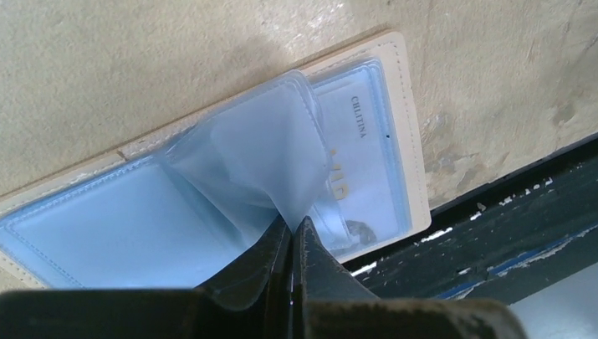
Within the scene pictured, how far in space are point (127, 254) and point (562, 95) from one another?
8.01 inches

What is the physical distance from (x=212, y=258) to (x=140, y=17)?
0.097 meters

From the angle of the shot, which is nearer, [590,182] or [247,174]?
[247,174]

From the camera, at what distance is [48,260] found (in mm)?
136

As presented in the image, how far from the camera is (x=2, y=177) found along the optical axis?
11.5 centimetres

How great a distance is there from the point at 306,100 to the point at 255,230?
57 mm

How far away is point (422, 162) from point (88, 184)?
0.132 meters

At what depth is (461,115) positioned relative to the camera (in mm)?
152

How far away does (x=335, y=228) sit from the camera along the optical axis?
0.537 feet

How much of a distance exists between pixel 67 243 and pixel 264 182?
7.4cm

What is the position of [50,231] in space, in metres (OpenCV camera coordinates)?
(-0.087, 0.022, 0.128)

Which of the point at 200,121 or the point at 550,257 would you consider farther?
the point at 550,257

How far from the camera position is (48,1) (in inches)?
3.66

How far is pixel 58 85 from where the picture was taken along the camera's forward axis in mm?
105

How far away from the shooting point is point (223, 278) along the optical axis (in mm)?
82

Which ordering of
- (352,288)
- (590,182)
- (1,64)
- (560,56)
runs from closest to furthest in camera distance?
(352,288), (1,64), (560,56), (590,182)

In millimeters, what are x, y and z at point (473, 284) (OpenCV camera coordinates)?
(111, 73, 224)

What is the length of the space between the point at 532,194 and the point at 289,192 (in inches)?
5.79

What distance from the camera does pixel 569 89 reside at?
0.530 ft

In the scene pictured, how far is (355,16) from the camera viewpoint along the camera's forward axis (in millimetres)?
116

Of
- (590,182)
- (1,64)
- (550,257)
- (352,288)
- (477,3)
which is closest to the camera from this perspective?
(352,288)

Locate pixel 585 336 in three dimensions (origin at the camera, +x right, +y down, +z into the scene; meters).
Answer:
(0.284, 0.166, 0.343)

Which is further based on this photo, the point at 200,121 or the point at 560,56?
the point at 560,56
